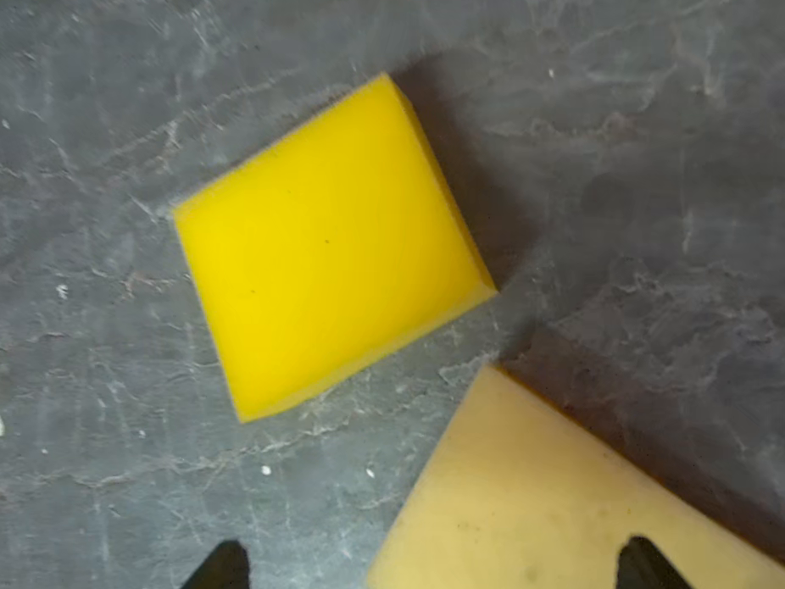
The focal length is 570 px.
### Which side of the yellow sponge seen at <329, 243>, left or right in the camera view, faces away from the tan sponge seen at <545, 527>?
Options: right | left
left

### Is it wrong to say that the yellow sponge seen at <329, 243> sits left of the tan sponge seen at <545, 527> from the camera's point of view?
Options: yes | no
no

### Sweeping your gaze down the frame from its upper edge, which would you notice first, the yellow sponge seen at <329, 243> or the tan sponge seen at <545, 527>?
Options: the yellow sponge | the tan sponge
the yellow sponge

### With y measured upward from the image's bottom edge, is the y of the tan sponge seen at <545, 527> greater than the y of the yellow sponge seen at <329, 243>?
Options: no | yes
no

